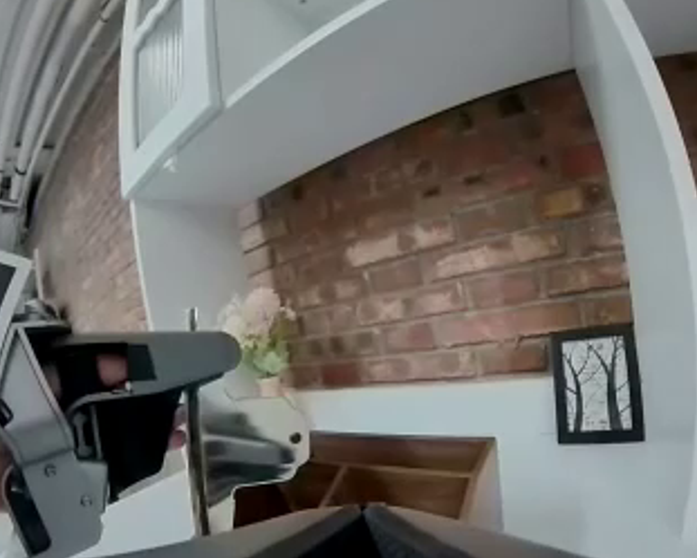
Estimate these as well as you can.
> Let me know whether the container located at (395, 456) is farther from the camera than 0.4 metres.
no
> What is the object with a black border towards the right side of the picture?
A framed picture of bare trees
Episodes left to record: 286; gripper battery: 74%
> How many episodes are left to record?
There are 286 episodes left to record.
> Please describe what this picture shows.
A gripper holding a metal object is seen in front of white shelving against a brick wall, with a small flower arrangement, a framed picture of trees and a brown wooden compartment nearby.
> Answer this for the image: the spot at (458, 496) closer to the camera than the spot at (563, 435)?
yes
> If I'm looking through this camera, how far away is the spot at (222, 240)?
0.714 metres
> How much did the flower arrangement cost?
The photo cannot show its price.
